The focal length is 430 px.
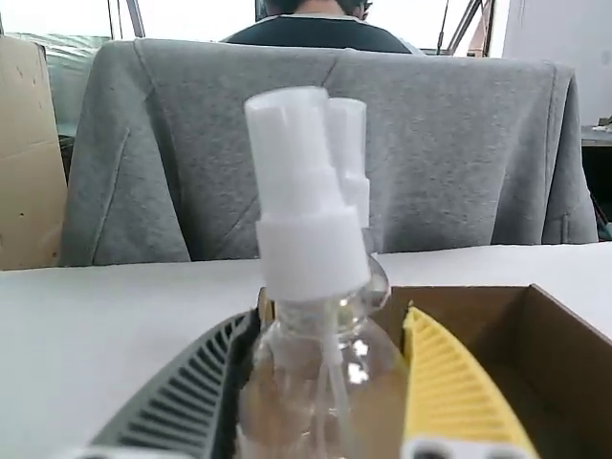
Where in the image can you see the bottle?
(320, 392)

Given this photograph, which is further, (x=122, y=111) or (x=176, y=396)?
(x=122, y=111)

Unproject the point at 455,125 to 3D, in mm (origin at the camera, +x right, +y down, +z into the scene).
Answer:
(143, -102, 419)

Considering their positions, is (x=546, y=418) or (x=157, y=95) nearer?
(x=546, y=418)

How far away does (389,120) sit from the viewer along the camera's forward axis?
1.324 ft

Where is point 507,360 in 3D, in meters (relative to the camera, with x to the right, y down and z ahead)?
(0.122, 0.079, 0.264)

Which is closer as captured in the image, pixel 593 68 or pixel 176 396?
pixel 176 396

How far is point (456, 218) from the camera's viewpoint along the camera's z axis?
1.487 ft

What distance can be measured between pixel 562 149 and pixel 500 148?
0.068m

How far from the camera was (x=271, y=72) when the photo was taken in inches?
15.39

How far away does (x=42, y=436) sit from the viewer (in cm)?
20.6

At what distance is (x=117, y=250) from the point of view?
1.427 feet

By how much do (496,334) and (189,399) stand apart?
0.207 metres

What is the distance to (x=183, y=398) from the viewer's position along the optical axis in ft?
0.382

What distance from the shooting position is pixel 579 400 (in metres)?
0.213

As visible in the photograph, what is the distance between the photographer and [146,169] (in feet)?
1.357

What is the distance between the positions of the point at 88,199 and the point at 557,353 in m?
0.411

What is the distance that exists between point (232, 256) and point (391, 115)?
21.3 centimetres
